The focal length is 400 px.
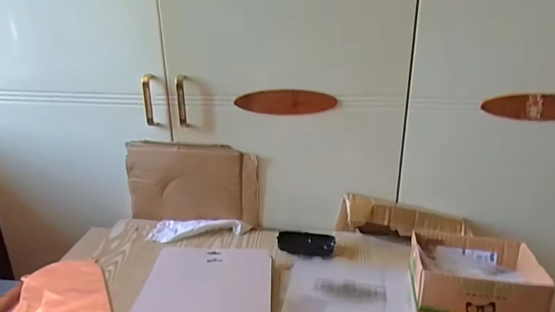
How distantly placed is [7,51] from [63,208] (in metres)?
0.466

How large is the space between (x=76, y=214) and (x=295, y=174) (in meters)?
0.774

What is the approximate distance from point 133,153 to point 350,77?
18.63 inches

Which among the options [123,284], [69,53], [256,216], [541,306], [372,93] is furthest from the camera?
[69,53]

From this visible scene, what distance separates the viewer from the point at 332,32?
78.1 centimetres

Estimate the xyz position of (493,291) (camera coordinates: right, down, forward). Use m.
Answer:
(0.317, 0.198, 0.580)

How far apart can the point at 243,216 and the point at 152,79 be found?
1.111 feet

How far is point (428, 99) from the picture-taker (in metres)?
0.769

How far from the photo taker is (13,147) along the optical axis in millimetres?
1043

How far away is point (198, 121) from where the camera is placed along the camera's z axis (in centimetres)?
81.0

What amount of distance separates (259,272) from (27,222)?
786 millimetres

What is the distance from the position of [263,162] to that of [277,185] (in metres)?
0.062

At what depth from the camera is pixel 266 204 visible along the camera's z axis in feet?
2.789

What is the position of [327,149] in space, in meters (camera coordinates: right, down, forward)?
(0.103, -0.014, 0.819)

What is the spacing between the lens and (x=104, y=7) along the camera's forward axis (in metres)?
1.425

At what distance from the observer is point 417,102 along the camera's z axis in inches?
30.17

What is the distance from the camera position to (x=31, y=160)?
1094 mm

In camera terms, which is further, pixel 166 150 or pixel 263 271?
pixel 166 150

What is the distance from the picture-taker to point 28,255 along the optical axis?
108.3cm

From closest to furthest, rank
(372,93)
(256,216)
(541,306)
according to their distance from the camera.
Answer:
(541,306), (372,93), (256,216)

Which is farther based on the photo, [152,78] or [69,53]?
[69,53]

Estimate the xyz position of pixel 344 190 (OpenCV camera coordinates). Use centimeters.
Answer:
(14.3, 7.3, 84.0)

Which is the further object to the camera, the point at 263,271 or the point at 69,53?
the point at 69,53
